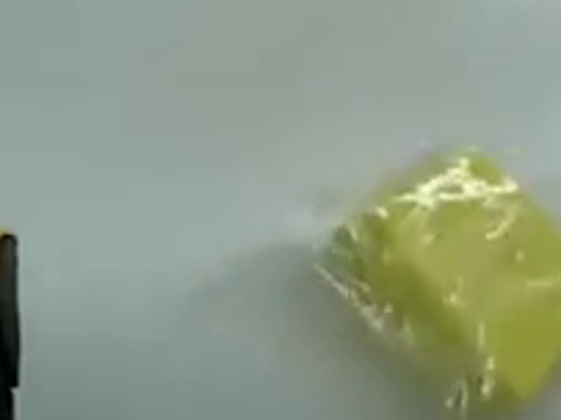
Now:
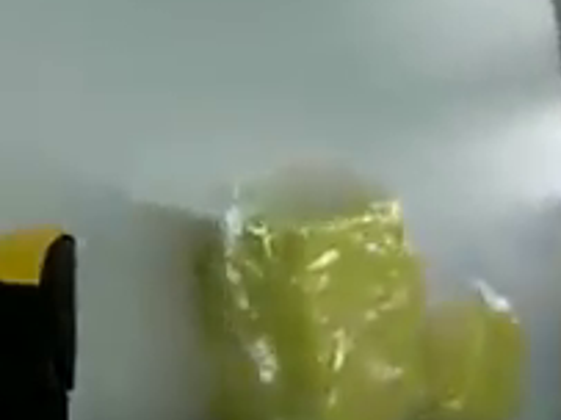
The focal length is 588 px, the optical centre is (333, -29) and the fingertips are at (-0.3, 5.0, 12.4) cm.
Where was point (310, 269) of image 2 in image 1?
[402, 236]
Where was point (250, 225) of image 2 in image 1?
[337, 224]
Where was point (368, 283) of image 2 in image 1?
[471, 222]
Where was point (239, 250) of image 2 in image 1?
[326, 247]
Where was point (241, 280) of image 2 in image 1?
[332, 270]
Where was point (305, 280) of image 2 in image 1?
[401, 247]
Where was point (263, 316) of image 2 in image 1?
[385, 291]
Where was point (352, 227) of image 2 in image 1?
[435, 185]
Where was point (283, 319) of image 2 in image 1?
[398, 288]
